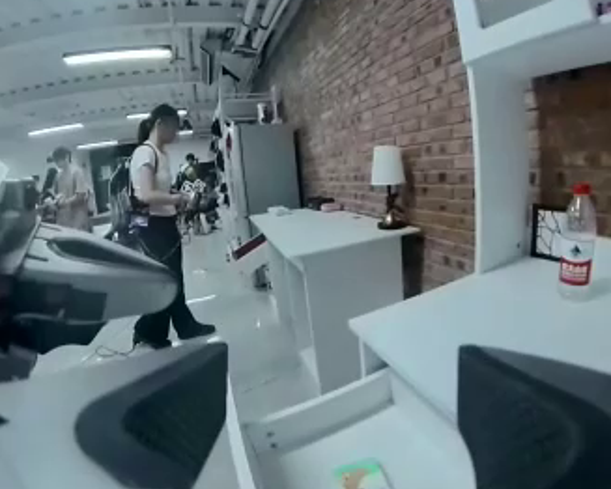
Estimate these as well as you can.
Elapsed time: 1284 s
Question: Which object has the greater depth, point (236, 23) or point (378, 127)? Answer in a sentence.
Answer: Point (236, 23), it's more distant.

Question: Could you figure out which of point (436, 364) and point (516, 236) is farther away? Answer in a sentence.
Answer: Point (516, 236) is further away.

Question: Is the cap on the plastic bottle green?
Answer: No, it's red.

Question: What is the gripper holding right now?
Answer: Nothing, it's empty.

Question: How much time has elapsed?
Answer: 1284 seconds have elapsed.

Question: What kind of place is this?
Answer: It's an indoor workspace with white furniture along a brick wall.

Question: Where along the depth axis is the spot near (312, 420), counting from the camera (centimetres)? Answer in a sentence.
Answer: The spot near (312, 420) sits about 48.9 centimetres away.

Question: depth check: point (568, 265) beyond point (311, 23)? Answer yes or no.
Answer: No

